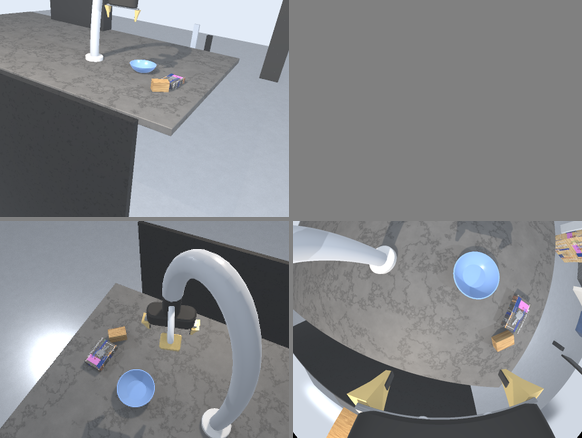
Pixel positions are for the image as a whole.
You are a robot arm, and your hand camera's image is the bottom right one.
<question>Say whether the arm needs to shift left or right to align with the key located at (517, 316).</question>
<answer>right</answer>
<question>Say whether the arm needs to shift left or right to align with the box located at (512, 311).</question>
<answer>right</answer>
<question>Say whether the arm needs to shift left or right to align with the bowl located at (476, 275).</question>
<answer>right</answer>
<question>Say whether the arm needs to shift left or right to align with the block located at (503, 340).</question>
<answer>right</answer>
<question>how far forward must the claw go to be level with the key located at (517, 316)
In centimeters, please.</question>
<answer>21.0</answer>
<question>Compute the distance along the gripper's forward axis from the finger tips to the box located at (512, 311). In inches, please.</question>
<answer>8.4</answer>
